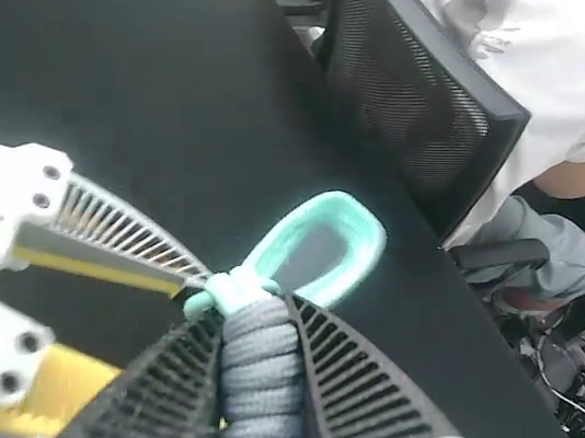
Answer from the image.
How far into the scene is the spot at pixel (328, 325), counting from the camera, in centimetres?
I'd say 11.2 centimetres.
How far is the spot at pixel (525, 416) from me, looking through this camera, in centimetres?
Around 45.1 centimetres.
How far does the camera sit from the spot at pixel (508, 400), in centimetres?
About 45.4 centimetres.
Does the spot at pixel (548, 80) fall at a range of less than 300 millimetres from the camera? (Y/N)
N
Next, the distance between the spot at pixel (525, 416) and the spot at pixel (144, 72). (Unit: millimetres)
Best guess: 491 millimetres.
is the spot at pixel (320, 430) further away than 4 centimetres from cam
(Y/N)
Y
